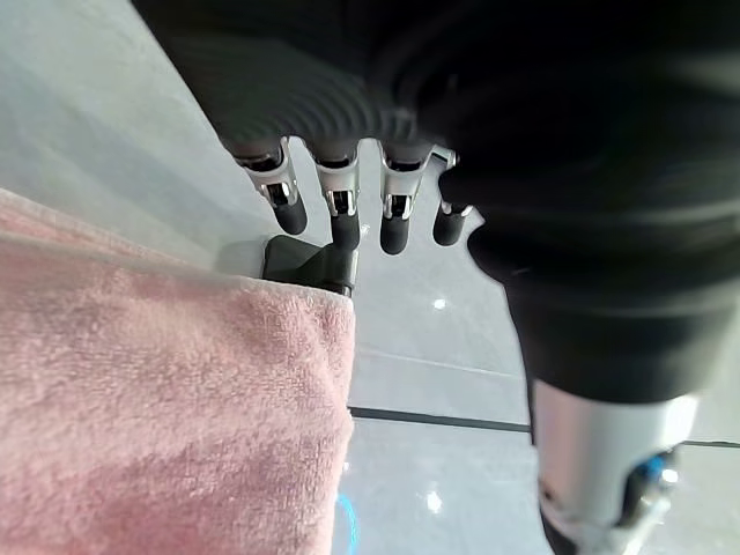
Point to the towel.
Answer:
(174, 393)

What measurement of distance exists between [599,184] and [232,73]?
0.220 ft

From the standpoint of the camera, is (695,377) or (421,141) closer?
(695,377)

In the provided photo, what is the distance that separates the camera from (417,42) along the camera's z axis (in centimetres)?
5.4

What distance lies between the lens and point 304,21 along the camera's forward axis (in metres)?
0.055

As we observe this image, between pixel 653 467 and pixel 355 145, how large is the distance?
4.60 inches

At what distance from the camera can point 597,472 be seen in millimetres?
80

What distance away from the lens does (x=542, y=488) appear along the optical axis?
94 millimetres

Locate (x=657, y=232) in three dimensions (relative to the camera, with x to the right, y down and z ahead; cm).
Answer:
(4.1, -1.0, 5.3)

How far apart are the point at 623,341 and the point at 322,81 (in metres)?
0.073

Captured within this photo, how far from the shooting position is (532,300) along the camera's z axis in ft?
0.221

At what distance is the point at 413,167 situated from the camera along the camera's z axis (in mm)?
122

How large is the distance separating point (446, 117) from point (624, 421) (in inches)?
2.62

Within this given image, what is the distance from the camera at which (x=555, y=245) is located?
0.198 ft

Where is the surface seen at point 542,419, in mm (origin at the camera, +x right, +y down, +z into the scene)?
(38, 28, 84)

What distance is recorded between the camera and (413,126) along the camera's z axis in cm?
7.9

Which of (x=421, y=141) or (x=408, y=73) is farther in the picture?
(x=421, y=141)
